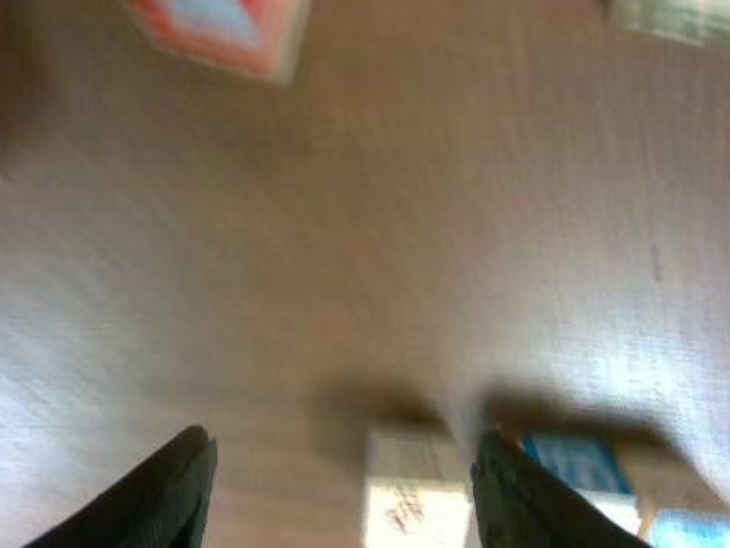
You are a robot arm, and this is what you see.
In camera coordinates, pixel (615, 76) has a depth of 14 cm.
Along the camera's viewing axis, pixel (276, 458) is 19 cm out.
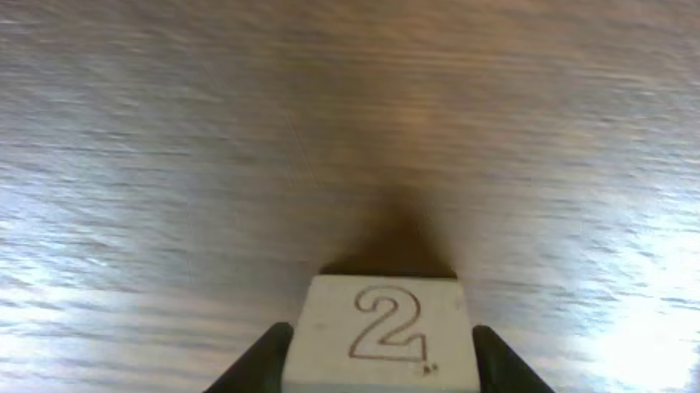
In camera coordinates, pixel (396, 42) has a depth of 8 cm.
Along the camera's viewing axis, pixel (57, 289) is 11 cm out.
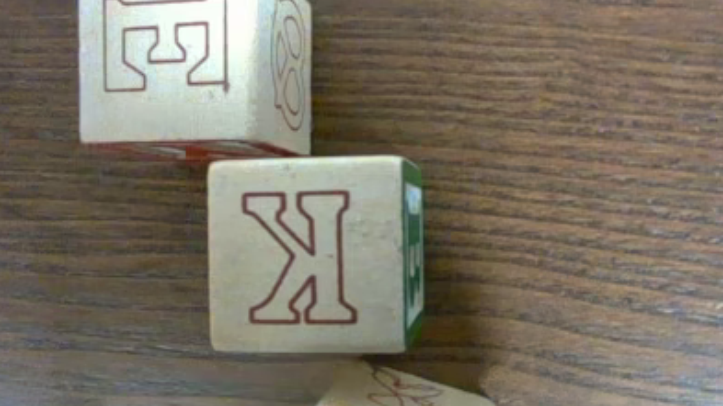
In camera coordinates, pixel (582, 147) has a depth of 11 cm.
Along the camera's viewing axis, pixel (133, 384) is 13 cm out.
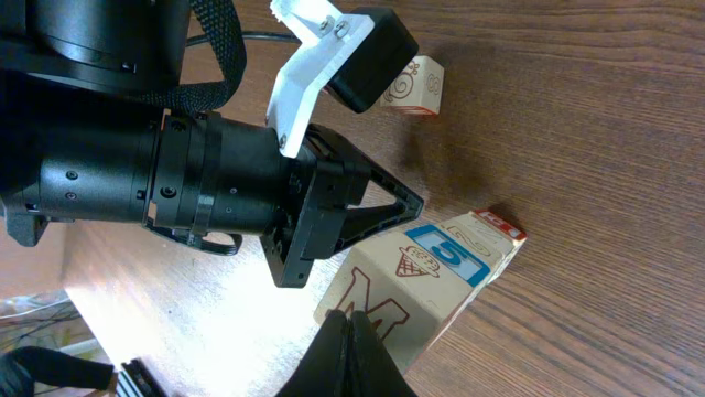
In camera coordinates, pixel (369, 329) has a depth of 8 cm.
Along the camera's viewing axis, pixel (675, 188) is 17 cm out.
